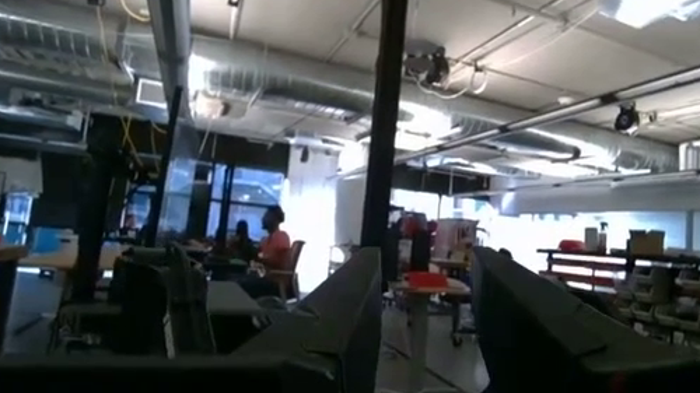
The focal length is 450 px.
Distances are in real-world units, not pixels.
How far apart, point to point, are the point at (531, 39) and the point at (504, 80)? Use a full sentence.
Answer:
The distance of the point at (531, 39) from the point at (504, 80) is about 0.75 m.
Which of these two is further from the camera: the point at (157, 3), the point at (331, 189)? Use a full sentence.
Answer:
Of the pair the point at (157, 3) and the point at (331, 189), the one farther out is the point at (331, 189).
Estimate the distance from the camera to the point at (343, 199). Use a full sentence.
Answer:
The camera sees the point at (343, 199) at a depth of 5.21 m.
